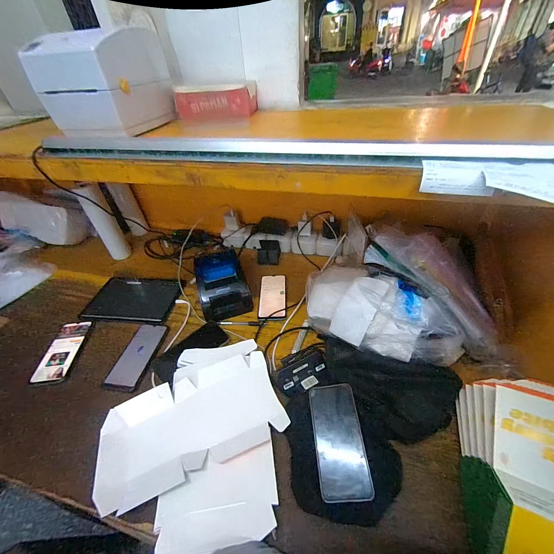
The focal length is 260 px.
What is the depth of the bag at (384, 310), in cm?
53.4
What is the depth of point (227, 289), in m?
0.648
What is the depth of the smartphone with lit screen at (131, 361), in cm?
61.3
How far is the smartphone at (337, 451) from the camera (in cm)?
43.5
